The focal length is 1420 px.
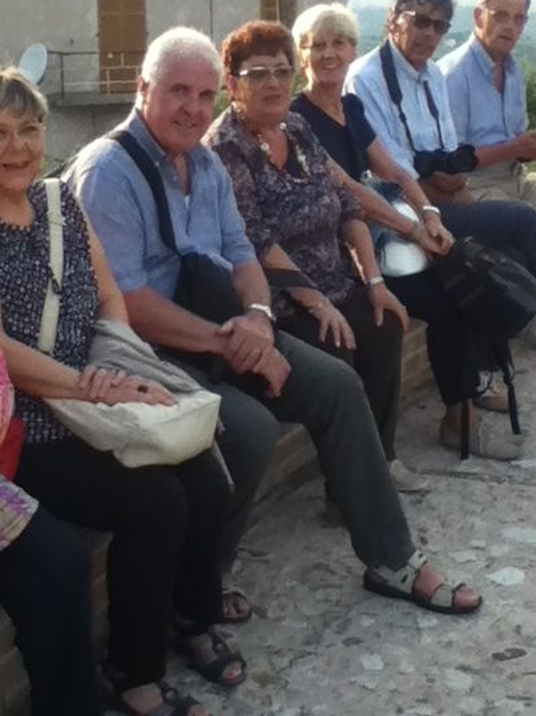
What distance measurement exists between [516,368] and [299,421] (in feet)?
8.94

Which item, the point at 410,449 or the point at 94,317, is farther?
the point at 410,449

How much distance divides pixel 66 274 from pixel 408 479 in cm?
205

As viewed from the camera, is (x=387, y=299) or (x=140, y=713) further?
(x=387, y=299)

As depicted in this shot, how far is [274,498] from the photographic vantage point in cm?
511

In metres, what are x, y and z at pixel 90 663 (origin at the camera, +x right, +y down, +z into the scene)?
(-0.40, 0.68, 3.18)

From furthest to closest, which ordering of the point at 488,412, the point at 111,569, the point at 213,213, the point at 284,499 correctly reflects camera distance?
1. the point at 488,412
2. the point at 284,499
3. the point at 213,213
4. the point at 111,569

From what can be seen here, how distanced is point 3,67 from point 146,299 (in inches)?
32.4

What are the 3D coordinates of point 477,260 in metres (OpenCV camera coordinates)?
(0.80, -0.37, 5.45)

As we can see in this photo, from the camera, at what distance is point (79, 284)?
3.67 metres

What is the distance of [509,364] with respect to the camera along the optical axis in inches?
222

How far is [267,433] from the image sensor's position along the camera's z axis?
159 inches

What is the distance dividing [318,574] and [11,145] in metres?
1.77

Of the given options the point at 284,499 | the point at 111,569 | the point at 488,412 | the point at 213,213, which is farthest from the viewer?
the point at 488,412

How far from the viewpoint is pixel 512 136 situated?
21.9 ft

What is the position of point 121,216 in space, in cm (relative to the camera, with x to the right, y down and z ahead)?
(-42, -41, 409)

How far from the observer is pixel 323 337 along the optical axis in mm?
4641

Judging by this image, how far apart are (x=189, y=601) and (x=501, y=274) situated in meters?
2.20

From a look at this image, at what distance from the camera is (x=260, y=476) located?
407 centimetres

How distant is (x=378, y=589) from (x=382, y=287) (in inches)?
47.4

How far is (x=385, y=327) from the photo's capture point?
4945mm

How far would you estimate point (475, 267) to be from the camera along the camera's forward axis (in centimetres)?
545
